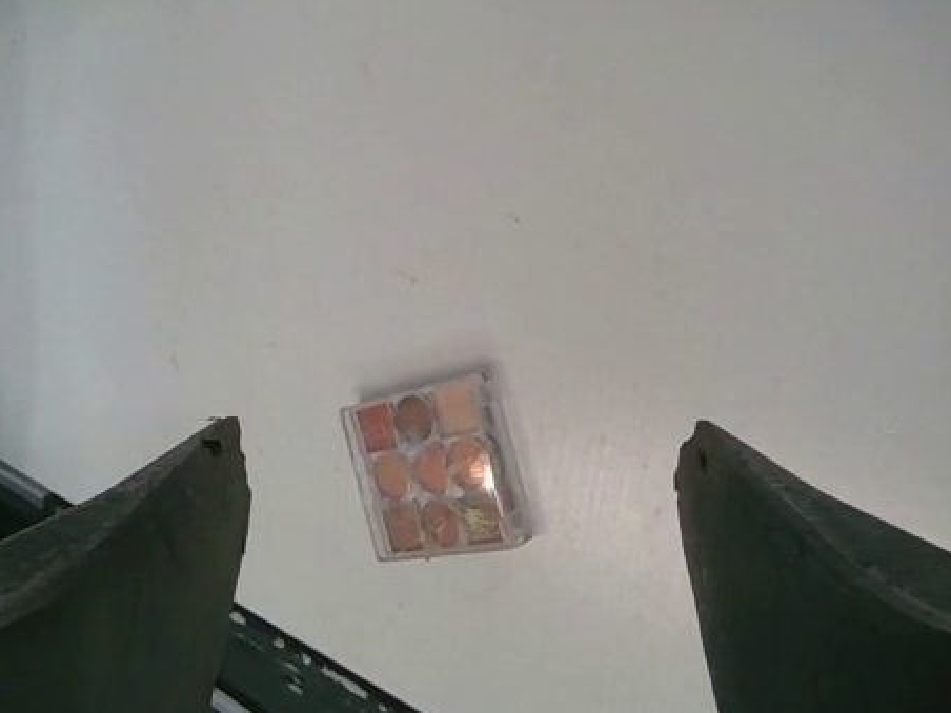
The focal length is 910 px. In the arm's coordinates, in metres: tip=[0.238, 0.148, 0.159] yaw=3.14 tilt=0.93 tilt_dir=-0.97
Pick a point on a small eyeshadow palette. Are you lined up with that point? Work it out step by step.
Small eyeshadow palette: at (442, 499)
Spot straight below the gripper: (777, 317)
Offset right in the image ≈ -0.121 m
Offset up in the image ≈ -0.081 m
Image right, in the arm's axes = (cos(yaw), sin(yaw)) = (cos(3.14), sin(3.14)) = (-1.000, 0.002)
Image up, in the arm's axes = (-sin(yaw), cos(yaw)) = (-0.002, -1.000)
Move = offset right × image right + offset up × image up = -0.121 × (-1.000, 0.002) + (-0.081) × (-0.002, -1.000) = (0.121, 0.081) m
Goal = tip + move = (0.238, 0.148) + (0.121, 0.081) = (0.359, 0.229) m
Length of the move = √(0.121² + 0.081²) = 0.146 m
Lined up (within 0.02 m)? 0.146 ≥ 0.02, so no
